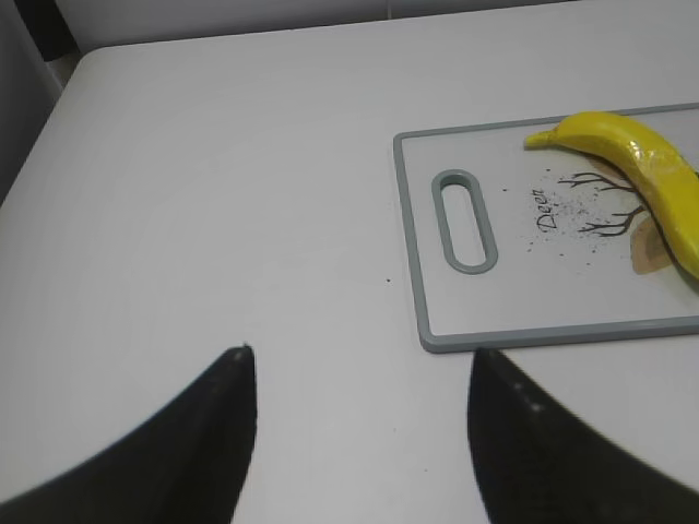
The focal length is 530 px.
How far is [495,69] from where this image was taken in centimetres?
56.9

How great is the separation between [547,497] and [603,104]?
517 mm

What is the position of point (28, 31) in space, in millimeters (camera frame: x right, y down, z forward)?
(-382, -254, 637)

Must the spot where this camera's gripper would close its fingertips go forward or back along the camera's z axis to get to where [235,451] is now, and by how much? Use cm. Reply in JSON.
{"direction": "back", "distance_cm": 1.8}

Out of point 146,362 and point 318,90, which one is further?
point 318,90

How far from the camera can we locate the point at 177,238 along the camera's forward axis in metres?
0.459

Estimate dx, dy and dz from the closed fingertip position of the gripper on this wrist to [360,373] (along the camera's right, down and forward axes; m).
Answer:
(0.003, 0.055, 0.245)

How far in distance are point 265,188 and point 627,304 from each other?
1.005 feet

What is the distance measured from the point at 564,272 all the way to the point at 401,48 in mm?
340

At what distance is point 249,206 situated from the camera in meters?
0.475

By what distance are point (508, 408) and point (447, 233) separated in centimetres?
34.1

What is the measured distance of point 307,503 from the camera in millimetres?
317

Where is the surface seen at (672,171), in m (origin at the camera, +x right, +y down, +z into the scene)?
(0.241, -0.056, 0.408)

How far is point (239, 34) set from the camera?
2.185 feet

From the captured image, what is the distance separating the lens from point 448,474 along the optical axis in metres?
0.320

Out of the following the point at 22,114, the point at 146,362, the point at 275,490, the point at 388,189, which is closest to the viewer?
the point at 275,490

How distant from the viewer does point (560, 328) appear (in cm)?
36.7

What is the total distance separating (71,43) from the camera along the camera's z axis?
0.673 metres

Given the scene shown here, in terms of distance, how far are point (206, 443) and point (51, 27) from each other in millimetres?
717

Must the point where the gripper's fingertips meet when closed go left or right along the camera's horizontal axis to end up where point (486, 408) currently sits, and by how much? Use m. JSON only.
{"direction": "right", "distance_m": 0.024}

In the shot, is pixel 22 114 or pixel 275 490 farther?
pixel 22 114

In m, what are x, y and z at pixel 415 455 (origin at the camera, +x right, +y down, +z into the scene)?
(0.038, 0.128, 0.329)

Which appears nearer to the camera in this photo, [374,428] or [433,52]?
[374,428]

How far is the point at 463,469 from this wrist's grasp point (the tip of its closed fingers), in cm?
23.4

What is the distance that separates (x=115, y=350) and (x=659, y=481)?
1.280ft

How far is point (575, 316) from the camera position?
0.372 metres

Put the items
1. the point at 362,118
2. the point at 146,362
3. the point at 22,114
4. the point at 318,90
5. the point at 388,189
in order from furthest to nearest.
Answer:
1. the point at 22,114
2. the point at 318,90
3. the point at 362,118
4. the point at 388,189
5. the point at 146,362
